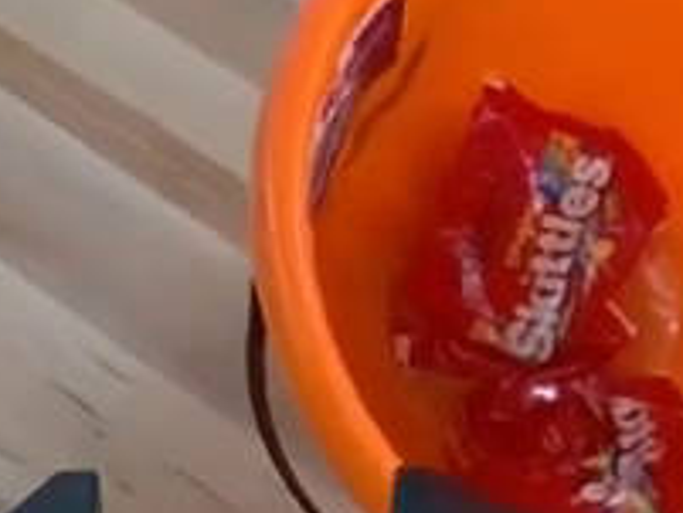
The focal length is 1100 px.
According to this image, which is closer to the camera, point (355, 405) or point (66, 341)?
point (355, 405)

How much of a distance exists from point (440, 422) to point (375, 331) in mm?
32

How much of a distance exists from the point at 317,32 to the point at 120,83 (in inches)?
5.74

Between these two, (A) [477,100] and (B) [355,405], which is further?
(A) [477,100]

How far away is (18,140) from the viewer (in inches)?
12.82

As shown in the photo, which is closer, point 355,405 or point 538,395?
point 355,405

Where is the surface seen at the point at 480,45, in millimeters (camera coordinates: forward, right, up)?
(293, 34, 53)

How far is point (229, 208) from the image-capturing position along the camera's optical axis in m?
0.332

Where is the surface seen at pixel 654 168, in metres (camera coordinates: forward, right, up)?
(0.328, 0.085, 0.024)

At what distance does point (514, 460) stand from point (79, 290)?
13.2cm

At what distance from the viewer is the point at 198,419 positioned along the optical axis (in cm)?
31.8

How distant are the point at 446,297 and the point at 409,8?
10.3 centimetres

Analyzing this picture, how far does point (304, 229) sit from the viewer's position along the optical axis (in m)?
0.197

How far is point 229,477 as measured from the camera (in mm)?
316

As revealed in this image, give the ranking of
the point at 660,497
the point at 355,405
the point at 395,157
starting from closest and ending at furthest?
the point at 355,405 → the point at 660,497 → the point at 395,157

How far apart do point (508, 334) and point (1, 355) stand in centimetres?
14.5

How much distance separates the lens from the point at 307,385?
19.1 cm

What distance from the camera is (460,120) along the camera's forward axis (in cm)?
31.7

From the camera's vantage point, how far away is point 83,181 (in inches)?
12.84

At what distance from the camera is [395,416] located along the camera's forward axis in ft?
1.035

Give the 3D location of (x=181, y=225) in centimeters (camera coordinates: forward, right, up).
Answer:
(32.8, -4.9, 0.9)

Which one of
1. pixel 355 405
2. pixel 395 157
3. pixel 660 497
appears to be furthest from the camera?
pixel 395 157

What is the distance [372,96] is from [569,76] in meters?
0.066
